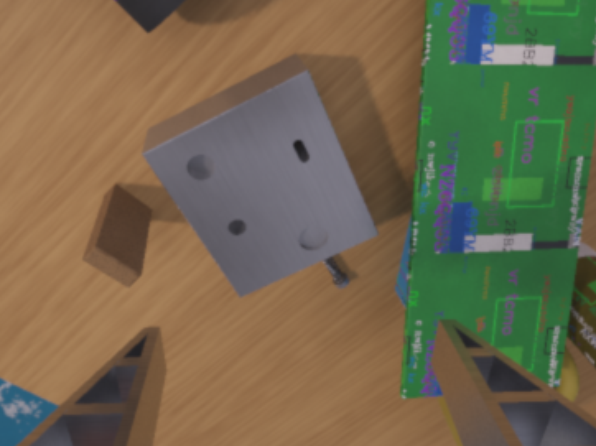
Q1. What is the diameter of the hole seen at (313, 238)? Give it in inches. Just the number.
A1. 0.6

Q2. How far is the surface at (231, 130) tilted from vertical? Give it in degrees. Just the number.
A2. 90

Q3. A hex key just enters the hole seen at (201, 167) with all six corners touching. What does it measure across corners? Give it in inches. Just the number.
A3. 0.5

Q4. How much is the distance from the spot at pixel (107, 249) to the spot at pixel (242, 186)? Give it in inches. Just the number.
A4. 2.5

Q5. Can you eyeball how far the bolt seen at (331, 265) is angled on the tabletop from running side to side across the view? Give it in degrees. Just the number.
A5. 62

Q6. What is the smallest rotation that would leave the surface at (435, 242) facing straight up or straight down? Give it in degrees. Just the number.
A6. 18

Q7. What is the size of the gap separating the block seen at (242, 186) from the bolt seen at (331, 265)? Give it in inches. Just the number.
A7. 0.7

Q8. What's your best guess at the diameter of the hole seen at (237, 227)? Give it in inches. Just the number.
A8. 0.3

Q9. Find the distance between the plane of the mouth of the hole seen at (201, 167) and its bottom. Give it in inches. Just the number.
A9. 0.3

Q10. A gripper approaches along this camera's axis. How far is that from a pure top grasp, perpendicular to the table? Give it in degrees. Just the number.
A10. 34

